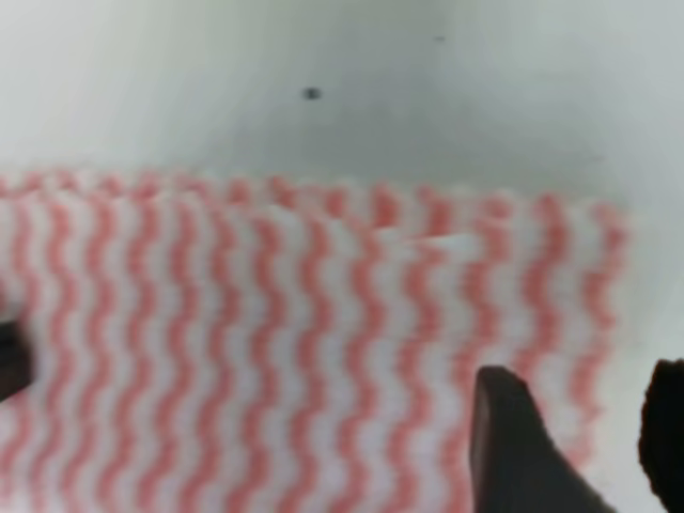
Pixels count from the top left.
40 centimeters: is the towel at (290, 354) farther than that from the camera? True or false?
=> false
